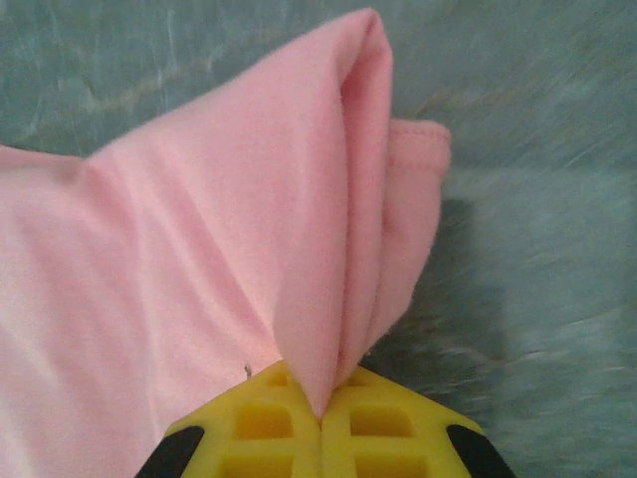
**Question:** Along the viewing direction, how far away is the cloth @ (x=179, y=278)? (Unit: inches)
**Answer:** Approximately 5.4in.

**Question:** What's the difference between how far the spot at (x=106, y=226) is and how far the spot at (x=282, y=426) is from the camera? (Unit: inches)
**Answer:** Approximately 3.1in.

**Question:** Compute the norm of the vector from the cloth @ (x=179, y=278) to the spot at (x=282, y=426). (Unit: inches)
**Answer:** Approximately 3.2in.

**Question:** How far is the spot at (x=532, y=252) from where the picture was taken? (Unit: inches)
**Answer:** Approximately 4.9in.

**Question:** Say whether the spot at (x=576, y=408) is located less than 2.8in from the camera that shot this.
**Answer:** No.

**Question:** From the spot at (x=482, y=323), how far is the spot at (x=532, y=252)? (Unit: inches)
**Answer:** Approximately 1.1in.

